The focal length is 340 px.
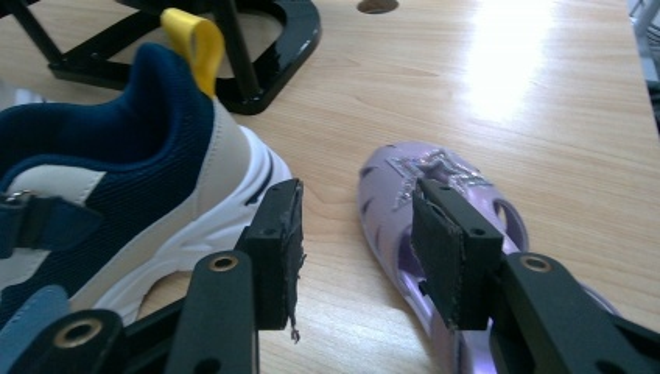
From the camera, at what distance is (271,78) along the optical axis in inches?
11.55

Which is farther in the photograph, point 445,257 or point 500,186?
point 500,186

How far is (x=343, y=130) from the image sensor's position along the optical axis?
0.259 meters

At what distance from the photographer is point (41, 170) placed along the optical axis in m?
0.120

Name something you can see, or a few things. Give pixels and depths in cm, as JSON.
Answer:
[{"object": "sneaker", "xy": [117, 178], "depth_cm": 13.1}]

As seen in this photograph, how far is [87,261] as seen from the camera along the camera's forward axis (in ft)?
0.458

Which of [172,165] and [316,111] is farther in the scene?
[316,111]

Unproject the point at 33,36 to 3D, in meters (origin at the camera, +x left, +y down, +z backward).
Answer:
(0.295, -0.151, -0.337)

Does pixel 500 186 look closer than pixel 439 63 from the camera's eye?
Yes

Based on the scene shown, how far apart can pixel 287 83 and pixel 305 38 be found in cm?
6.3

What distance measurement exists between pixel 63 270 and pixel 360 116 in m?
0.208

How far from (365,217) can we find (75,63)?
14.54 inches

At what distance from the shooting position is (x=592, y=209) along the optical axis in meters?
0.192

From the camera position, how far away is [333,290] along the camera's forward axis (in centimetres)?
17.7

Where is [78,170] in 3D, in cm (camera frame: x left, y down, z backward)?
(9.2, -0.6, -12.4)

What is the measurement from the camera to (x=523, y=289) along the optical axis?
0.061 m

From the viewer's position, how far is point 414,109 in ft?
0.872

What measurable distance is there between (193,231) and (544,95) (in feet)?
0.880
